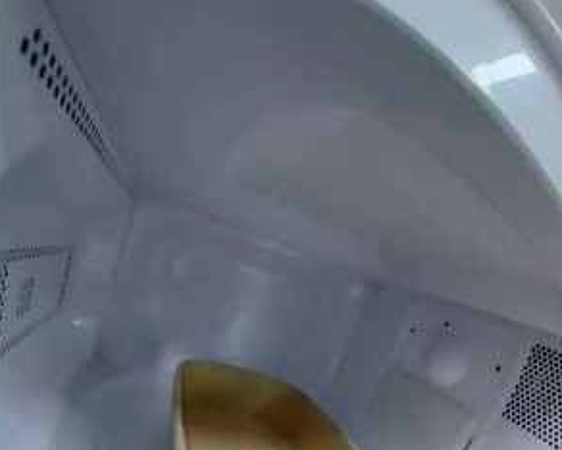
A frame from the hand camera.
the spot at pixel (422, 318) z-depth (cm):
26.7
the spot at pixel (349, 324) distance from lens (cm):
34.4
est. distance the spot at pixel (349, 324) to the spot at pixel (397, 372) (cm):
9.7
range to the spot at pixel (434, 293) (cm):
26.2
